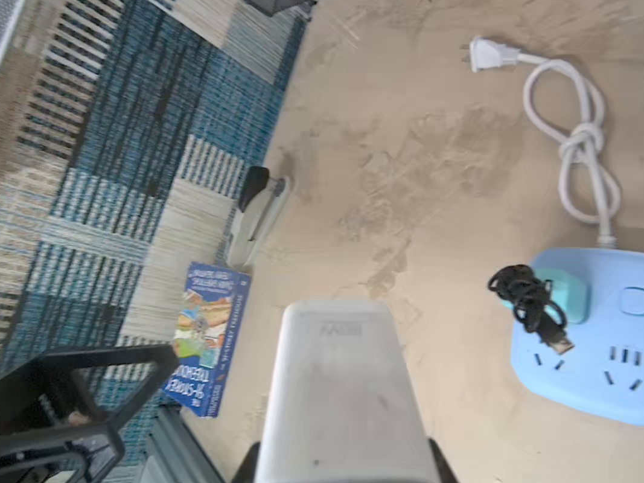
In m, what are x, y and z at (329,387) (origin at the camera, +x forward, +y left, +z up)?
(0.081, -0.002, -0.027)

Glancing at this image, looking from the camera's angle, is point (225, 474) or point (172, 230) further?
point (172, 230)

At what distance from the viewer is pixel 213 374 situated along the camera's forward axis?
589 mm

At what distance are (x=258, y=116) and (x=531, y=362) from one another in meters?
0.609

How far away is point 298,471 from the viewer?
64 mm

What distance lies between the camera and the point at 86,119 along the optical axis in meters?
0.588

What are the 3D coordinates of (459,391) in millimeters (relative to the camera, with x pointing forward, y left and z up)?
(339, -117, -118)

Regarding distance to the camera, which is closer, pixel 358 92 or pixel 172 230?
pixel 358 92

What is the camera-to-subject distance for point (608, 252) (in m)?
0.258

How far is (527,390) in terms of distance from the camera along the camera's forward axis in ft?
0.988

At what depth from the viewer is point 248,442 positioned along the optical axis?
0.525 metres

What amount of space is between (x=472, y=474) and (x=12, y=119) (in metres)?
0.643

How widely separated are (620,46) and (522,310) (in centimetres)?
24.3

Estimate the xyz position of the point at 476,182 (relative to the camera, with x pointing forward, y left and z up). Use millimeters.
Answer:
(375, -146, 51)

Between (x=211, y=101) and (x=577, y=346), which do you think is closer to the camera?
(x=577, y=346)

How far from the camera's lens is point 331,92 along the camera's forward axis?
1.912ft

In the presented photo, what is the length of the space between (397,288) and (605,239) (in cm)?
18.7

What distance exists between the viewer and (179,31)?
2.093 ft

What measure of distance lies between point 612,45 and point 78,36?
624 millimetres

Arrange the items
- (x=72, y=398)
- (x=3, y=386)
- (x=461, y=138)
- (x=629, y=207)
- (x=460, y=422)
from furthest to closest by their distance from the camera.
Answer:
(x=461, y=138) → (x=460, y=422) → (x=629, y=207) → (x=72, y=398) → (x=3, y=386)

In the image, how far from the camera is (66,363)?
0.249 meters

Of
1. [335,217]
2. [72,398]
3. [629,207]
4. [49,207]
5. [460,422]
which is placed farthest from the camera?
[49,207]

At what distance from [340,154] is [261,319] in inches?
9.32
